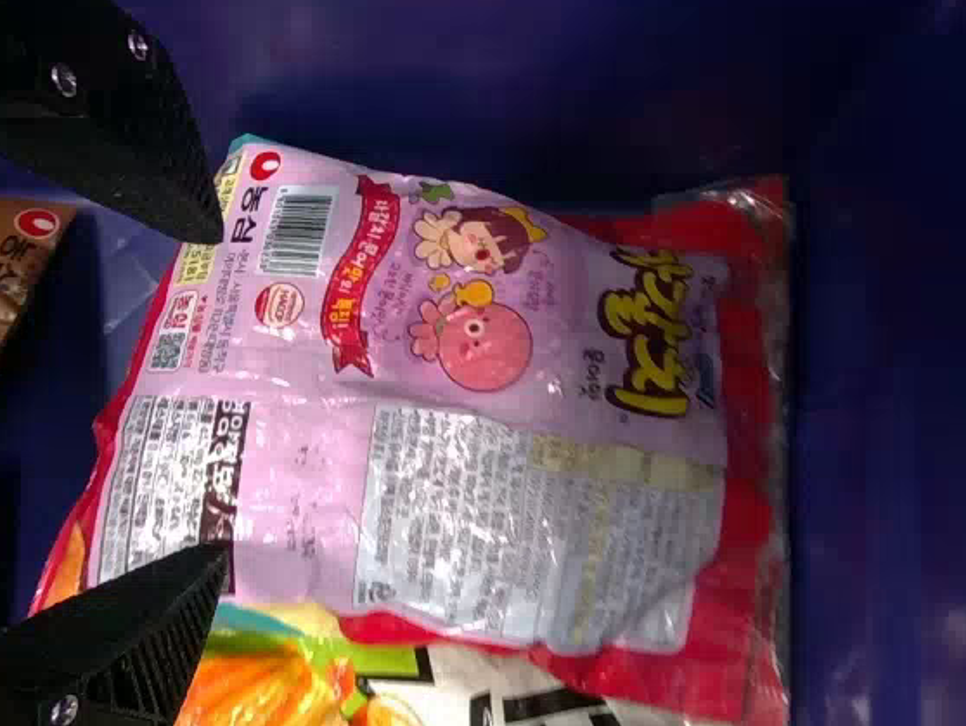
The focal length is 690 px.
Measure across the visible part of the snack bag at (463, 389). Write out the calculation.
Real span ~ 20.2 cm
Endpoints: (151, 319), (779, 461)
Apparent span = sqrt((779 - 151)**2 + (461 - 319)**2) = 644 px
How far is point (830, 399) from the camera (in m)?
0.21
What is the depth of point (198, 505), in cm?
18.8
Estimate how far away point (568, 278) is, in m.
0.21
